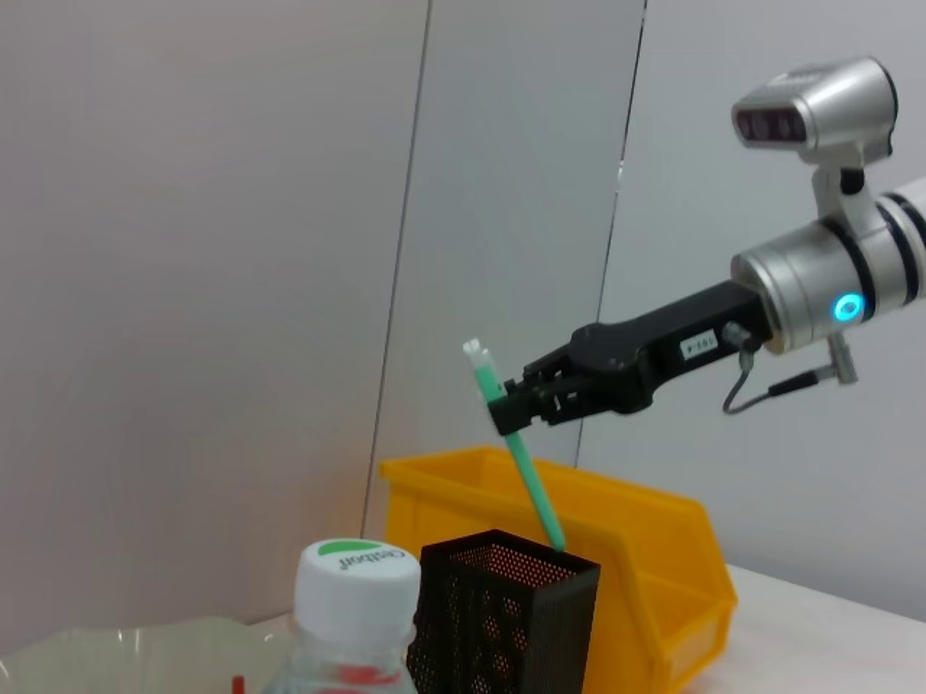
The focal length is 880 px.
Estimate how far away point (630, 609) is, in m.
0.508
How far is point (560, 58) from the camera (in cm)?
84.8
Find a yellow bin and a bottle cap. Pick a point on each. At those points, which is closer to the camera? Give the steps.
Yellow bin: at (667, 599), depth: about 62.0 cm
Bottle cap: at (355, 584), depth: about 21.6 cm
Depths: 21.6 < 62.0
Closer: bottle cap
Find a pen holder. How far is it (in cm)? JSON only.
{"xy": [507, 603], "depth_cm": 43.3}
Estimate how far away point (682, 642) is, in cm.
53.2
